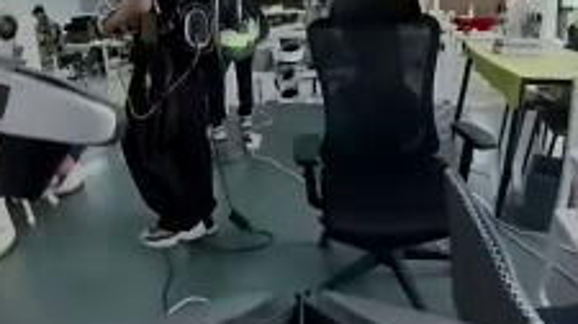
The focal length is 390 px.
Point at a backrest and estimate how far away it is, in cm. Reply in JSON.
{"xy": [373, 70], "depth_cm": 147.0}
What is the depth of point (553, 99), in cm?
219.7
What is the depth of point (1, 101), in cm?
17.8
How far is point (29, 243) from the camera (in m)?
1.737
